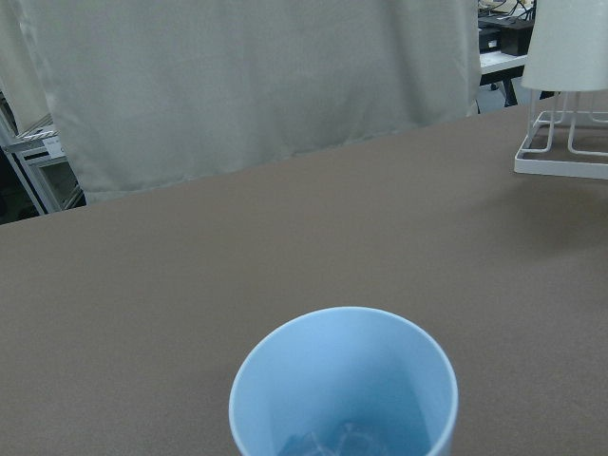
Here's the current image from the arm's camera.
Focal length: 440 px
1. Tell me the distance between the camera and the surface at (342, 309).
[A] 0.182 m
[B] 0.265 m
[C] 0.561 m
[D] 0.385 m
A
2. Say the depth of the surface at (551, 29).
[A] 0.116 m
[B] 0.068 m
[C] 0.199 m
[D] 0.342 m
D
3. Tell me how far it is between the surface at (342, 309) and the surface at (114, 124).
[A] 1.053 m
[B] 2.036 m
A
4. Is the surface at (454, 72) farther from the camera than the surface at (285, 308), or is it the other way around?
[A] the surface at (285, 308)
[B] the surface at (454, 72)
B
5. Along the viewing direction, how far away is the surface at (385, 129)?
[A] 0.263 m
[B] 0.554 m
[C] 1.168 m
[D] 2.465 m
C
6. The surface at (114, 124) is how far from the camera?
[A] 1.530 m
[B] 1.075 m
B
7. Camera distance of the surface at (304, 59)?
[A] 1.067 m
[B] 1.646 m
A
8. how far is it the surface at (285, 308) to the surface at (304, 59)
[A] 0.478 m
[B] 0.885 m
B
